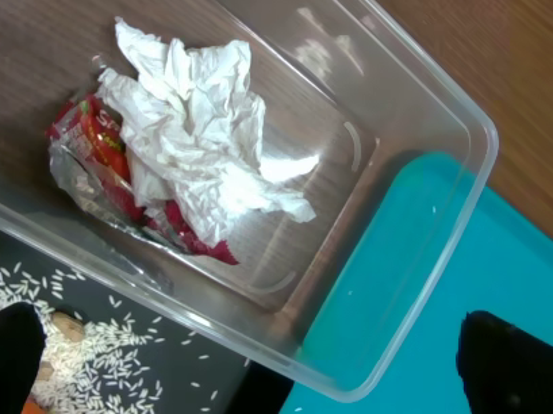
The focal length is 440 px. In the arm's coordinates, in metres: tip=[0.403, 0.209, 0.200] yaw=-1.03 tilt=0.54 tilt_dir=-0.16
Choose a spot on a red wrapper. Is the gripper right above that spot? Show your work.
Red wrapper: pixel (100, 142)
Spot straight below the gripper: (140, 215)
Gap right in the image ≈ -0.022 m
Gap up in the image ≈ 0.043 m
Image right, in the arm's axes = (cos(yaw), sin(yaw)) = (cos(-1.03), sin(-1.03)) = (0.515, -0.857)
Image up, in the arm's axes = (-sin(yaw), cos(yaw)) = (0.857, 0.515)
Move = gap right · image right + gap up · image up = -0.022 · (0.515, -0.857) + 0.043 · (0.857, 0.515) = (0.026, 0.041) m
Target = tip + move = (0.403, 0.209) + (0.026, 0.041) = (0.429, 0.250) m
Distance to move = √(0.026² + 0.041²) = 0.049 m
Lined up (within 0.02 m)? 0.049 ≥ 0.02, so no
